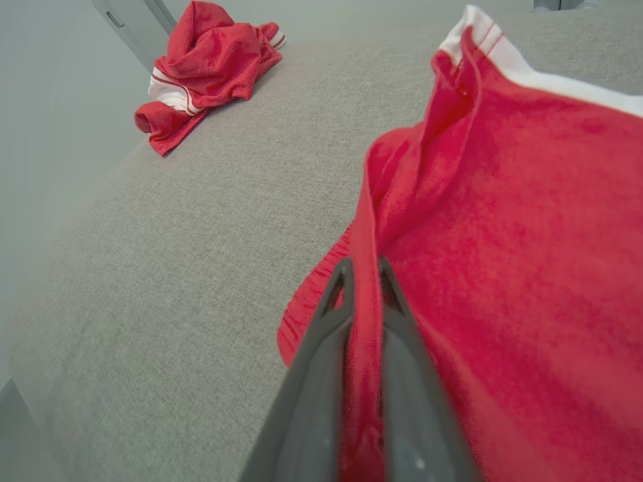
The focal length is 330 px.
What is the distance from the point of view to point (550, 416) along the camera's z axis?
10.5 cm

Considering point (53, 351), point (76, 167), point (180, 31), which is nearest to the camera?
point (53, 351)

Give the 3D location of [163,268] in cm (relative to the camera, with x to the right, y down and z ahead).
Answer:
(-11.7, 2.0, 25.4)

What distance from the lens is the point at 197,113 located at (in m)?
0.389

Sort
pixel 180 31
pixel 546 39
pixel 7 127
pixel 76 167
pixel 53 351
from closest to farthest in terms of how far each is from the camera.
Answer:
pixel 546 39 < pixel 53 351 < pixel 180 31 < pixel 7 127 < pixel 76 167

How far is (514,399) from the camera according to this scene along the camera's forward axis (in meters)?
0.108

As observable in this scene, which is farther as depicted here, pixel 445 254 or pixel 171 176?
pixel 171 176

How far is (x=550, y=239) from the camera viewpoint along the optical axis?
0.133m

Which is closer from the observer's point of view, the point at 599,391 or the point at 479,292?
the point at 599,391

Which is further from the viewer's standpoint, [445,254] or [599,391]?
[445,254]

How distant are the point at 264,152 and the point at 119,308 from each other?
16.2cm

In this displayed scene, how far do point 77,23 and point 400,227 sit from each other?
0.889 m

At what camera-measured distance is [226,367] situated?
182mm

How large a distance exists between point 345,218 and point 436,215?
0.057 meters

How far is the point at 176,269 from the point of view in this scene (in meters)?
0.245

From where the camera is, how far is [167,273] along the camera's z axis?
0.248 meters

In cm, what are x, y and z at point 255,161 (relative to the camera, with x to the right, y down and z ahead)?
(-5.4, -6.5, 27.6)

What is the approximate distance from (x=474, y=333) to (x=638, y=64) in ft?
0.639

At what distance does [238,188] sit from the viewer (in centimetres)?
26.4

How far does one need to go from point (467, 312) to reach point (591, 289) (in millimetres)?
48

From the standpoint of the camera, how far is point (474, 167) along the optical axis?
16.2cm

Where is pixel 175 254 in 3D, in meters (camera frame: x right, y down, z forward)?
(-0.109, 0.010, 0.255)

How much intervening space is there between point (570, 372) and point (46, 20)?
966 mm
